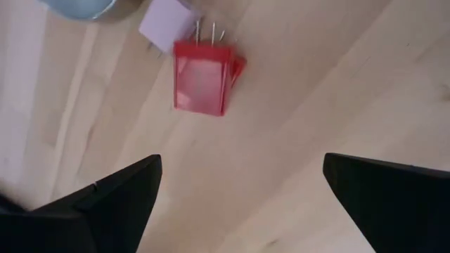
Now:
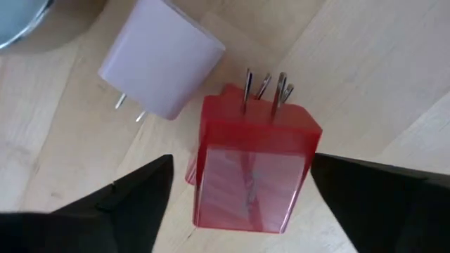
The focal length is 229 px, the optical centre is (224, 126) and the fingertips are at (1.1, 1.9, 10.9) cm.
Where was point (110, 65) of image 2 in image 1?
[143, 24]
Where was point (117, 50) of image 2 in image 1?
[146, 16]
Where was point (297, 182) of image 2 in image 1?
[219, 77]
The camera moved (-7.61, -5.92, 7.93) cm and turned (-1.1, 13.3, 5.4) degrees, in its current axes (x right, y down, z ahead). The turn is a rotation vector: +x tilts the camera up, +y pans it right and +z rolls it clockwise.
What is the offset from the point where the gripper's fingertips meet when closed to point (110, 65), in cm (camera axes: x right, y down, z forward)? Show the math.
Same point in image 1: (143, 24)
Lens distortion: small
With the camera's turn undone = (143, 24) rotated by (1.1, -13.3, -5.4) degrees = (64, 17)
Disparity in y = 17 - 65 = -48 px
Pixels from centre = 17 - 126 = -109 px
Depth = (focal length · move down - pixels from centre · move ahead) / disparity = (229 · (-5.92) - (-109) · 7.93) / (-48) = (-1355.68 - (-864.37)) / (-48) = -491.31 / (-48) = 10.2 cm
Right of the camera = (x - centre x) · depth / focal length = (110 - 224) · 10.2 / 229 = -5.1 cm
Down from the camera = (y - centre y) · depth / focal length = (65 - 126) · 10.2 / 229 = -2.7 cm
Offset = (right, down, depth) - fingertips = (-5.1, -2.7, 10.2) - (1.1, 1.9, 10.9) = (-6.2, -4.6, -0.7) cm
If I closed now, would that point be between the fingertips? no
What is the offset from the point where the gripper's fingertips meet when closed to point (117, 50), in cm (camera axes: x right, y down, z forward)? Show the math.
Same point in image 1: (146, 16)
Lens distortion: small
With the camera's turn undone = (146, 16) rotated by (1.1, -13.3, -5.4) degrees = (67, 8)
Disparity in x = 67 - 117 = -50 px
Pixels from centre = 67 - 224 = -157 px
Depth = (focal length · move right - pixels from centre · move ahead) / disparity = (229 · (-7.61) - (-157) · 7.93) / (-50) = (-1742.69 - (-1245.01)) / (-50) = -497.68 / (-50) = 10.0 cm
Right of the camera = (x - centre x) · depth / focal length = (117 - 224) · 10.0 / 229 = -4.7 cm
Down from the camera = (y - centre y) · depth / focal length = (50 - 126) · 10.0 / 229 = -3.3 cm
Offset = (right, down, depth) - fingertips = (-4.7, -3.3, 10.0) - (1.1, 1.9, 10.9) = (-5.8, -5.2, -0.9) cm
If I closed now, would that point be between the fingertips? no
